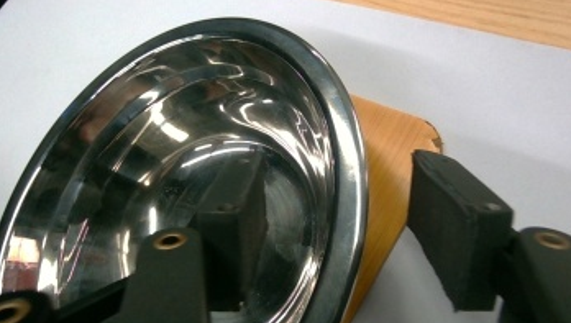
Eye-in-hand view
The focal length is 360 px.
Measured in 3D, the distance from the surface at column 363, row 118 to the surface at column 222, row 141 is 5.8 centimeters.
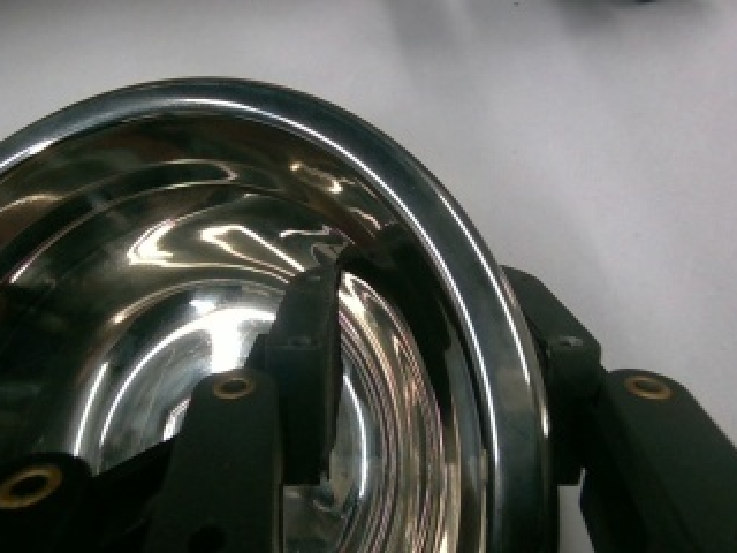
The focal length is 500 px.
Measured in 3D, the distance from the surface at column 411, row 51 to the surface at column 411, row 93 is 1.5 centimeters.
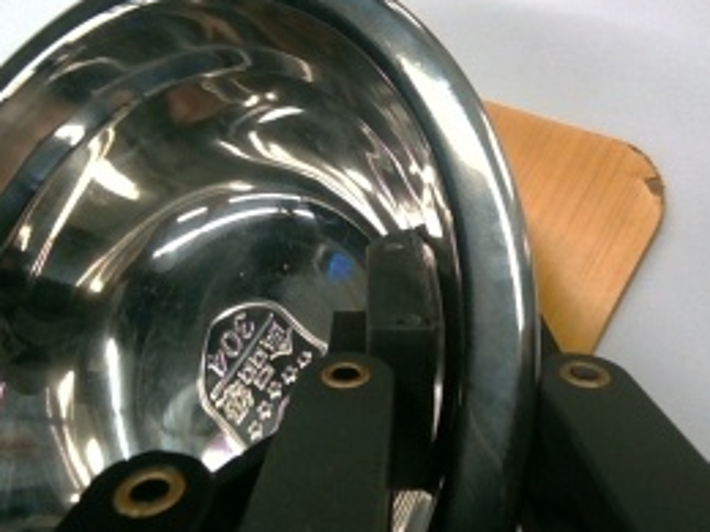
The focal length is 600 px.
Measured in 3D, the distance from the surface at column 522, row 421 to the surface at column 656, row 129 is 7.4 centimeters.
